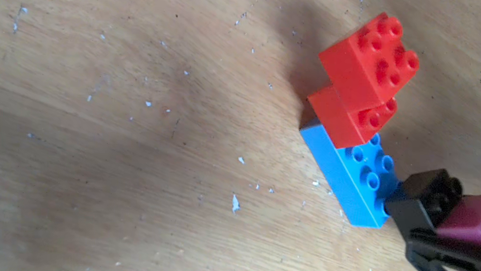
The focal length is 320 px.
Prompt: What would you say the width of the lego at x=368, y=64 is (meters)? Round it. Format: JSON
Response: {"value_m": 0.04}

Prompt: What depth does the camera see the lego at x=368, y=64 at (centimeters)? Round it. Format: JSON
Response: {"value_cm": 14}

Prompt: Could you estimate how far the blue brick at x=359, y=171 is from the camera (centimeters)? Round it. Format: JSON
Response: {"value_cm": 18}

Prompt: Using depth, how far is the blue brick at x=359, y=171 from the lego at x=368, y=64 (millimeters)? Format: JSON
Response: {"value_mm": 63}

